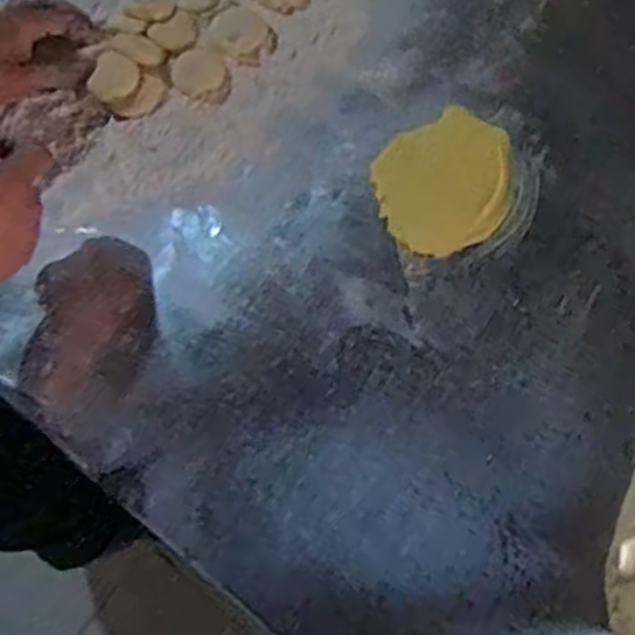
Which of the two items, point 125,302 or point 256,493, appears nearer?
point 256,493

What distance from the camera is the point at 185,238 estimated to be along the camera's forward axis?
0.626 m

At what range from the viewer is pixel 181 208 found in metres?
0.633

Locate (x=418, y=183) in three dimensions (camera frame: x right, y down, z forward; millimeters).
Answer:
(83, -110, 588)

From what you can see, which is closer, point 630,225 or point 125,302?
point 630,225

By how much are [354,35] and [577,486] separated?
426mm

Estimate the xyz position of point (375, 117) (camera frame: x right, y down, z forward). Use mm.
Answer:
(50, -174, 616)

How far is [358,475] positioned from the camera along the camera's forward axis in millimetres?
552

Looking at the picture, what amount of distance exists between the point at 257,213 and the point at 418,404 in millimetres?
206

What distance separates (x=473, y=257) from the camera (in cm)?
56.5

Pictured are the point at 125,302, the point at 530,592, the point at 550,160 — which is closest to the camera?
the point at 530,592

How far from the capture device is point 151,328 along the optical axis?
2.010ft

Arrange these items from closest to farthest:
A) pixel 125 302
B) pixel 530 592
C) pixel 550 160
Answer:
1. pixel 530 592
2. pixel 550 160
3. pixel 125 302

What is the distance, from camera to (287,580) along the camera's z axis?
546 mm

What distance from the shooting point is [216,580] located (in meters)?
0.557

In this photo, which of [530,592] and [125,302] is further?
[125,302]

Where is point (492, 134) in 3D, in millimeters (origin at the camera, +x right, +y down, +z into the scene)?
(147, -154, 587)

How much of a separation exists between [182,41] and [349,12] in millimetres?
156

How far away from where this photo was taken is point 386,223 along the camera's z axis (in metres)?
0.588

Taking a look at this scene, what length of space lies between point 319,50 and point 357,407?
1.063ft

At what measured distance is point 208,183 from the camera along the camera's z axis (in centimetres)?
63.2

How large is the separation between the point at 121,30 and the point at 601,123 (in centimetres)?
44.2

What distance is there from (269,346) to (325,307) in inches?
2.01
